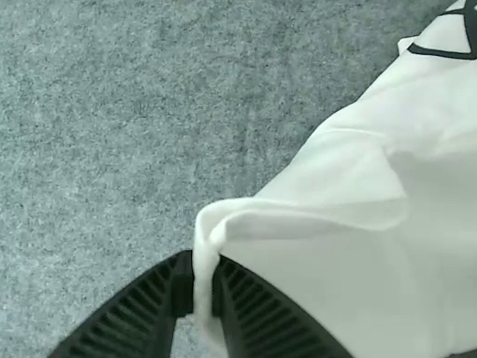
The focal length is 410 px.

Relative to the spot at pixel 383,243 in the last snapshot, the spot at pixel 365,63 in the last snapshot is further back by 0.059 m.
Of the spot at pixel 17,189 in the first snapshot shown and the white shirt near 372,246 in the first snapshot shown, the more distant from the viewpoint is the spot at pixel 17,189 in the first snapshot shown.
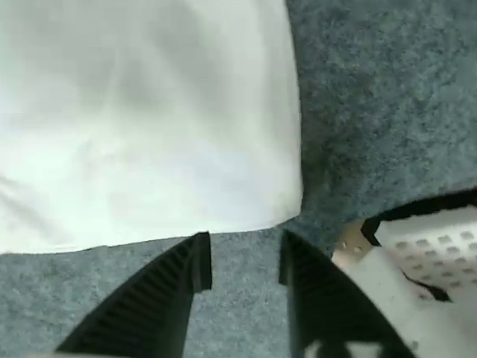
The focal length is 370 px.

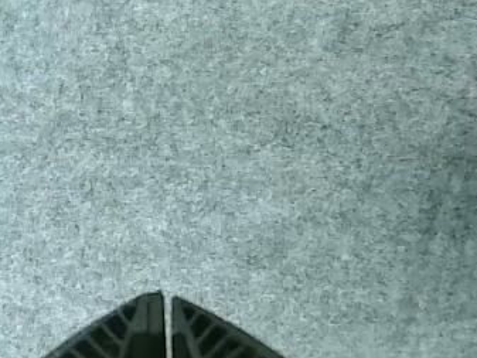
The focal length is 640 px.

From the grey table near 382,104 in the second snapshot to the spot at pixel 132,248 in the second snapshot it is 0.151 m.
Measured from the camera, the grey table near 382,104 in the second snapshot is 0.179 m away.
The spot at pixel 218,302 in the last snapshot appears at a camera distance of 0.268 m.
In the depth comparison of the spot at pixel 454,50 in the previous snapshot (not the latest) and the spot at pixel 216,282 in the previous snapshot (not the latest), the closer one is the spot at pixel 454,50 in the previous snapshot (not the latest).
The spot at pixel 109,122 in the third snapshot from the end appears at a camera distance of 0.258 m.
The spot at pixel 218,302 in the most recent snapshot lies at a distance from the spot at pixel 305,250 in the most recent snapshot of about 0.042 m.
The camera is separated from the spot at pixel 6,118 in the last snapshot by 0.301 m.
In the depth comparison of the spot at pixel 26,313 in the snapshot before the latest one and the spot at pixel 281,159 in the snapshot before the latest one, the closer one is the spot at pixel 281,159 in the snapshot before the latest one.
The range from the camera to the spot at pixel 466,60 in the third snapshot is 0.259 m.
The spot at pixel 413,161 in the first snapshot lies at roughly 0.172 m from the camera.
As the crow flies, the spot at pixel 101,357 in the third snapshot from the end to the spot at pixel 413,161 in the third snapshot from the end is 0.141 m.
